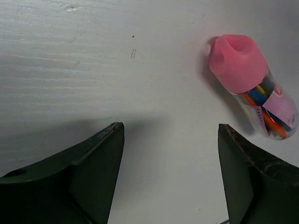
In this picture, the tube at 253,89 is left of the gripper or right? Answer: Right.
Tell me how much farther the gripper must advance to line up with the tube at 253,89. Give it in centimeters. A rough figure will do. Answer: 6 cm.
